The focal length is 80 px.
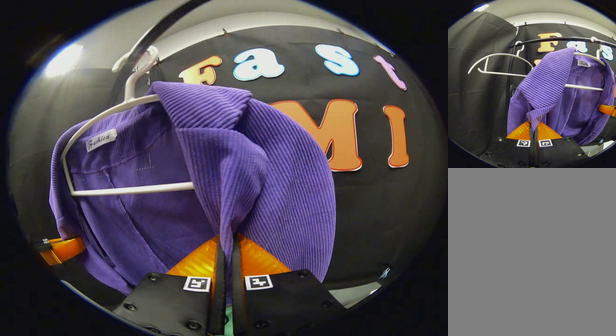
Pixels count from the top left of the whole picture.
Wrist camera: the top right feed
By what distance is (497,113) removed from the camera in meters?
0.758

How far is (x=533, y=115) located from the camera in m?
0.087

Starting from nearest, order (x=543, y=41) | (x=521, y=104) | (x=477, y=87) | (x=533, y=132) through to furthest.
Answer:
(x=533, y=132) < (x=521, y=104) < (x=543, y=41) < (x=477, y=87)

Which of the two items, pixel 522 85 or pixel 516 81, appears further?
pixel 516 81

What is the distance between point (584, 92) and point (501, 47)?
88.1 centimetres

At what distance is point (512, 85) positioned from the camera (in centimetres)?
90.4

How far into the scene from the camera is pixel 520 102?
0.364ft

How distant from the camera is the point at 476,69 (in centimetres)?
49.2

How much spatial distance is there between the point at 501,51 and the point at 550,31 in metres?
0.679

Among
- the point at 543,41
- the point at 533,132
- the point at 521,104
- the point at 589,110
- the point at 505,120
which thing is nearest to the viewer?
the point at 533,132

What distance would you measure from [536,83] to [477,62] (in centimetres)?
21.9

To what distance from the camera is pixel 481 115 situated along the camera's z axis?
1.799 feet

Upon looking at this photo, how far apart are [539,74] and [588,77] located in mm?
173

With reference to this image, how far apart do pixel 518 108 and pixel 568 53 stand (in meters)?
0.126

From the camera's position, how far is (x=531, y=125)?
0.308 feet

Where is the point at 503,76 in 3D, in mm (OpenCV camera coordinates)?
(-334, -101, 821)

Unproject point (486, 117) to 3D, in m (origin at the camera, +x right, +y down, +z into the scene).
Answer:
(-0.486, 0.397, 0.598)

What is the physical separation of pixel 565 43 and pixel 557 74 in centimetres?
83.8

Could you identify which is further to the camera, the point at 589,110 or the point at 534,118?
the point at 589,110

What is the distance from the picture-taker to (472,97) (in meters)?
0.479

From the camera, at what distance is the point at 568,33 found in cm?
63.6

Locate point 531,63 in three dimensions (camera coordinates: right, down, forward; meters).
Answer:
(-0.010, -0.267, 0.820)

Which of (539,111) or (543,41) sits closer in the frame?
(539,111)
